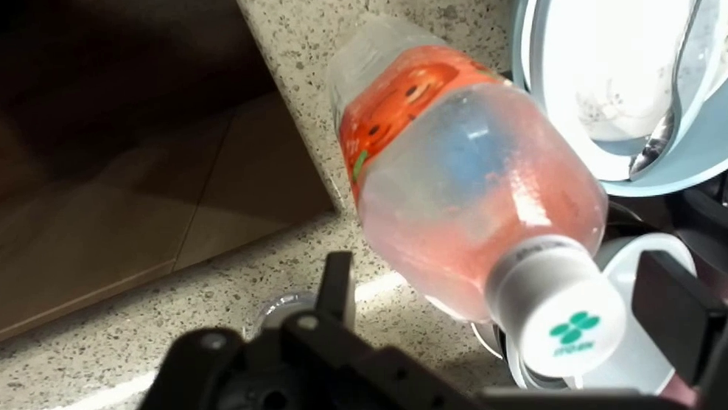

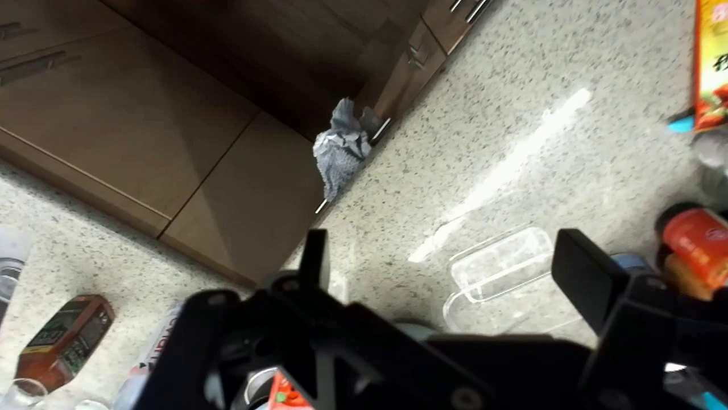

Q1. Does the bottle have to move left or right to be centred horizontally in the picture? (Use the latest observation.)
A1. right

